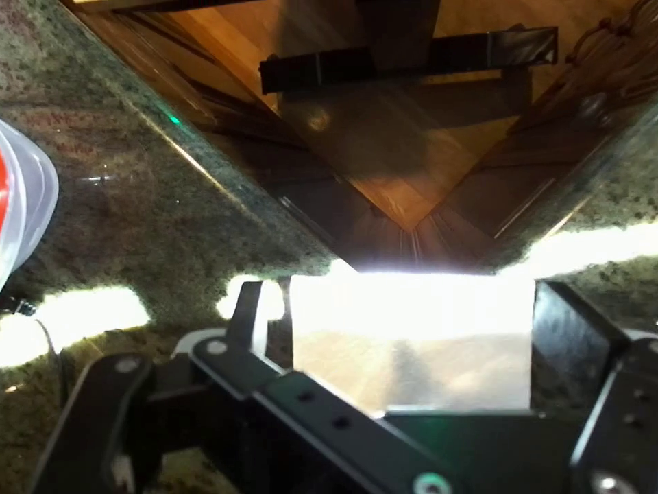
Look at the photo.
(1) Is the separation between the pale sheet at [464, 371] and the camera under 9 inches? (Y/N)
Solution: N.
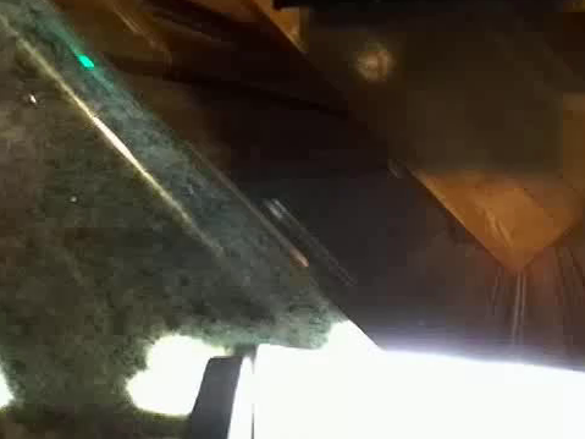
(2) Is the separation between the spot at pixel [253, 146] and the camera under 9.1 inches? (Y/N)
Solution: N.
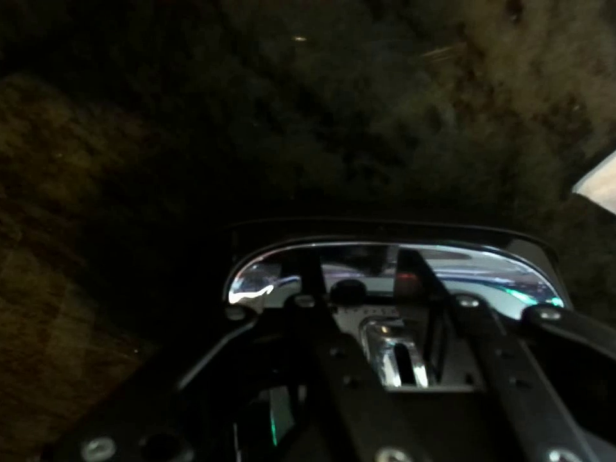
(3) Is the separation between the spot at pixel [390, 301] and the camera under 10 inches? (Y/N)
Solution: Y.
